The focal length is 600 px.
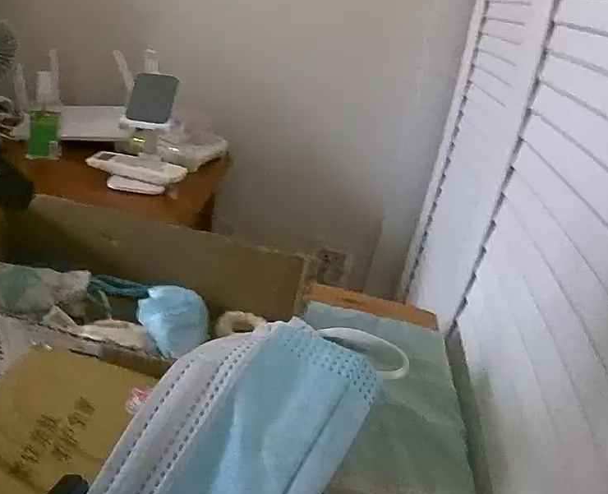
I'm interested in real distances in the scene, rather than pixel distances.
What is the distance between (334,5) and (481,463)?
757 millimetres

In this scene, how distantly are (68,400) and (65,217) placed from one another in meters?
0.196

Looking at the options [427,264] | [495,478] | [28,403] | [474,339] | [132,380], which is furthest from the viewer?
[427,264]

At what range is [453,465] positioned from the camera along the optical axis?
1.154ft

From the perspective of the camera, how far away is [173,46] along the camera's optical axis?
963 millimetres

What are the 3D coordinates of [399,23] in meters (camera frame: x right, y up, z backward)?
(0.160, 0.355, -0.926)

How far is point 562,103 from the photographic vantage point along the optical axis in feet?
1.309

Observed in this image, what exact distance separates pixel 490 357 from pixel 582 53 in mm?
227

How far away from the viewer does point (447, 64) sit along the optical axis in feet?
3.037

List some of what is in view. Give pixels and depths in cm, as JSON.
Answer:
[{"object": "box", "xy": [130, 256], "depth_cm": 41.5}, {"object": "light blue face mask", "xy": [237, 469], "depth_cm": 11.8}, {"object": "tan parcel", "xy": [48, 420], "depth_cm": 23.5}]

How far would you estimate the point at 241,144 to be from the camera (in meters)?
1.024

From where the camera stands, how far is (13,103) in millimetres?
863

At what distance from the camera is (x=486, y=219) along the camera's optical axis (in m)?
0.514

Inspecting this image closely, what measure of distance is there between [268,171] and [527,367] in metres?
0.732

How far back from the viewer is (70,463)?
217 mm

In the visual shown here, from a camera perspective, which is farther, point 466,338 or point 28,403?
point 466,338

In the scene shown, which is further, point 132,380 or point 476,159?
point 476,159

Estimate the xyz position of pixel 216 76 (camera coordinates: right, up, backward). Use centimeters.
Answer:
(-13.4, 28.2, -98.2)
